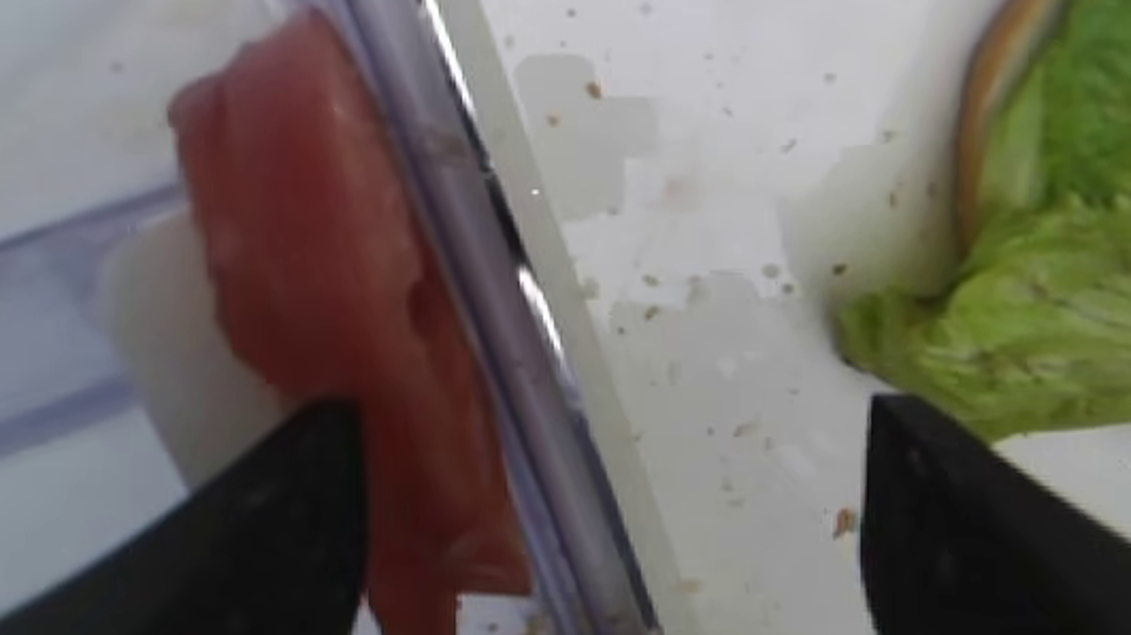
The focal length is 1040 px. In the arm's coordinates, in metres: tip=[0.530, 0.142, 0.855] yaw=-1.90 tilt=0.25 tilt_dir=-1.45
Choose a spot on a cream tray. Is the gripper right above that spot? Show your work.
Cream tray: at (661, 271)
Spot straight below the gripper: (520, 280)
Offset right in the picture ≈ 0.027 m
Offset up in the picture ≈ 0.000 m
Picture right, in the arm's axes = (cos(yaw), sin(yaw)) = (cos(-1.90), sin(-1.90)) = (-0.323, -0.946)
Picture up, in the arm's axes = (-sin(yaw), cos(yaw)) = (0.946, -0.323)
Move = offset right * picture right + offset up * picture up = 0.027 * (-0.323, -0.946) + 0.000 * (0.946, -0.323) = (-0.009, -0.026) m
New position = tip + move = (0.530, 0.142) + (-0.009, -0.026) = (0.521, 0.116) m
Length of the move = sqrt((-0.009)^2 + (-0.026)^2) = 0.028 m
Lined up (within 0.02 m)? 0.028 >= 0.02, so no
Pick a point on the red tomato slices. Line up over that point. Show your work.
Red tomato slices: at (320, 305)
Spot straight below the gripper: (520, 280)
Offset right in the picture ≈ -0.033 m
Offset up in the picture ≈ 0.018 m (measured in the arm's xy plane; from this camera angle, the point appears below the landing spot)
Picture right, in the arm's axes = (cos(yaw), sin(yaw)) = (cos(-1.90), sin(-1.90)) = (-0.323, -0.946)
Picture up, in the arm's axes = (-sin(yaw), cos(yaw)) = (0.946, -0.323)
Move = offset right * picture right + offset up * picture up = -0.033 * (-0.323, -0.946) + 0.018 * (0.946, -0.323) = (0.028, 0.025) m
New position = tip + move = (0.530, 0.142) + (0.028, 0.025) = (0.558, 0.167) m
Length of the move = sqrt(0.028^2 + 0.025^2) = 0.038 m
Lined up already (within 0.02 m)? 0.038 >= 0.02, so no
